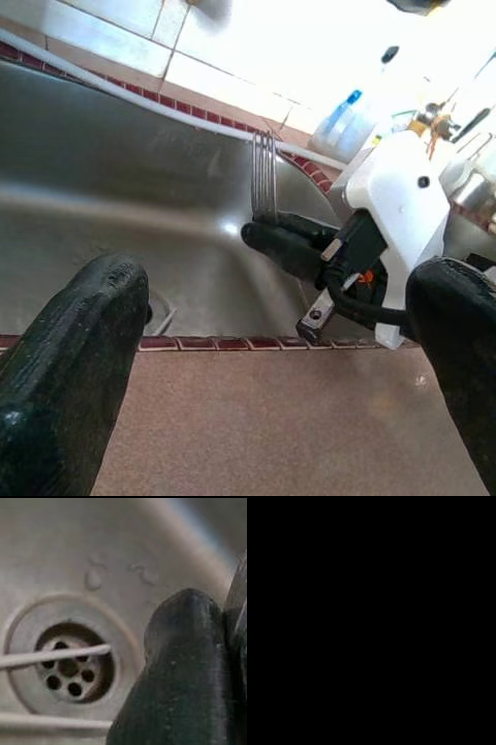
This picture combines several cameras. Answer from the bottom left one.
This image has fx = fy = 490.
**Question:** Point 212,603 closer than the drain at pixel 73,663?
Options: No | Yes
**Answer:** Yes

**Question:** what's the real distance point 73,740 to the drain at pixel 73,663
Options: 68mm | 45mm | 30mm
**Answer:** 45mm

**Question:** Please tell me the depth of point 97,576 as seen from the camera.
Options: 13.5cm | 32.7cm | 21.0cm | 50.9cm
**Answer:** 32.7cm

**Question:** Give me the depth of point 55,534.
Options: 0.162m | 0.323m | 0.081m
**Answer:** 0.323m

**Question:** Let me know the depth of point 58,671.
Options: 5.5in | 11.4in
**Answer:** 11.4in

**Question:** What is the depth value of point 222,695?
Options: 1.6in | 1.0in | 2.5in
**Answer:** 2.5in

